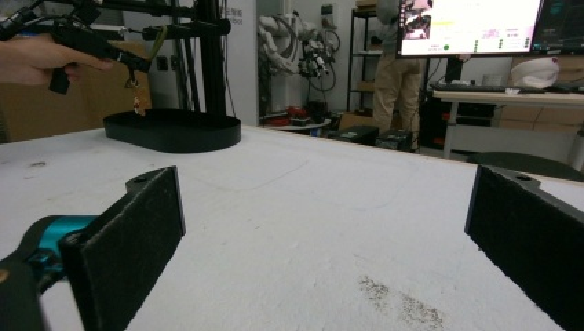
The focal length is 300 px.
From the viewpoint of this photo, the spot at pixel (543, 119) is 1.666 metres away.
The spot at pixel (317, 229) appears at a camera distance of 0.250 metres.
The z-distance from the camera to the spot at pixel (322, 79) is 3.462 metres.
